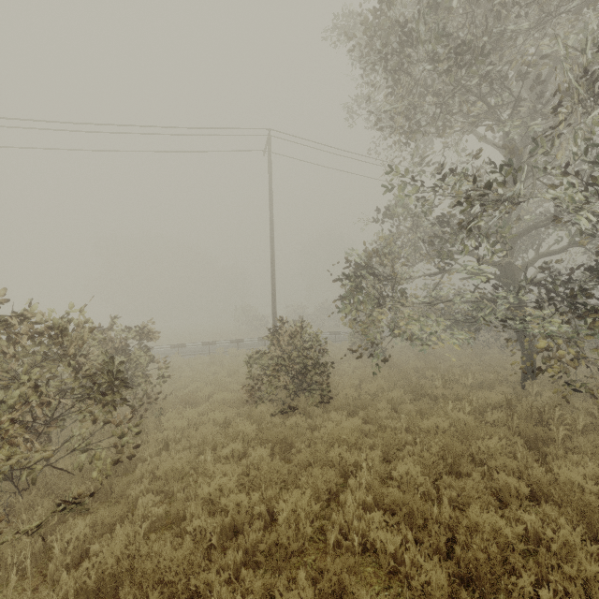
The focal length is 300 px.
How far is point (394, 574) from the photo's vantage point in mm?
3836

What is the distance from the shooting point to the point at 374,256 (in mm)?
12078

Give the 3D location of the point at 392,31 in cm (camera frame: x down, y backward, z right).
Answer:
(-618, -690, 214)

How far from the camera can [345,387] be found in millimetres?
10430

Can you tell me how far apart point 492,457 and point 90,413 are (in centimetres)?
807

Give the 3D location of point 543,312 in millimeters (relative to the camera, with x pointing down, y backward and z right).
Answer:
(304, -7199, 5861)

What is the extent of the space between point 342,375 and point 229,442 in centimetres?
673

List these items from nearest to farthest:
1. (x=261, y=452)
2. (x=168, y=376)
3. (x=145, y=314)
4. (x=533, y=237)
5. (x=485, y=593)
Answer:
(x=485, y=593)
(x=261, y=452)
(x=168, y=376)
(x=533, y=237)
(x=145, y=314)

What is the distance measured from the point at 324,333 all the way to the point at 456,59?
2013cm

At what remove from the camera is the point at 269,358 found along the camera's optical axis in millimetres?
9531

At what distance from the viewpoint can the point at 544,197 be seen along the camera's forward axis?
5.11m

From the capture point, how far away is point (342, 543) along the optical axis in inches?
166

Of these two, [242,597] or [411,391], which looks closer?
[242,597]

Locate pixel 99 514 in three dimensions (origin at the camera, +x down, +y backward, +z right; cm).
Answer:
(328, -457, -305)

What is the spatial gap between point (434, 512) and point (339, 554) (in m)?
1.55

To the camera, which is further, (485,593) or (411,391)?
(411,391)

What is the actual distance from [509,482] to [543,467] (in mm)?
1499

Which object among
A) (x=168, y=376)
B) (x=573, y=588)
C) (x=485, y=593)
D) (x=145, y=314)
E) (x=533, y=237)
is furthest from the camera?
(x=145, y=314)

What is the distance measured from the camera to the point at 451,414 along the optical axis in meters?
7.68
